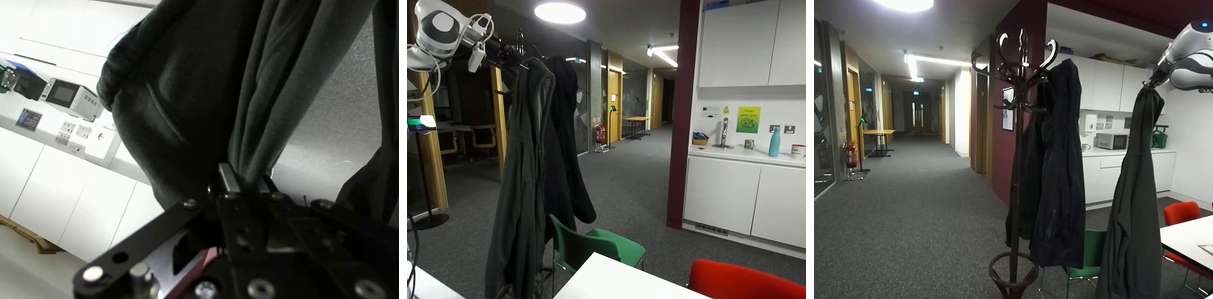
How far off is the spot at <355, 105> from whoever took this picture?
3.02 meters

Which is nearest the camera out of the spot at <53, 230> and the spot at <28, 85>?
the spot at <53, 230>

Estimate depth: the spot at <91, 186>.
2.39 meters

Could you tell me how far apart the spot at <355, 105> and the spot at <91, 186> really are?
2.71 meters

